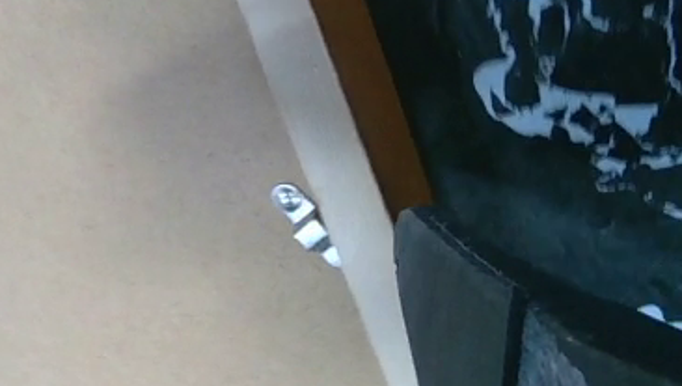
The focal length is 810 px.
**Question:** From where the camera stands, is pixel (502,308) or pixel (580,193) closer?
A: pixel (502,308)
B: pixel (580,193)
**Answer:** A: pixel (502,308)

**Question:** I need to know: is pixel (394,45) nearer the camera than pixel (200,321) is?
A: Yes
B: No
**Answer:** A: Yes

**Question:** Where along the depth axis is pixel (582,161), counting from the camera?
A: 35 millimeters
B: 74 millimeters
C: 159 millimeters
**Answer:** C: 159 millimeters

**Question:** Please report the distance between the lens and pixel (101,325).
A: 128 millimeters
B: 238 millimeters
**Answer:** B: 238 millimeters

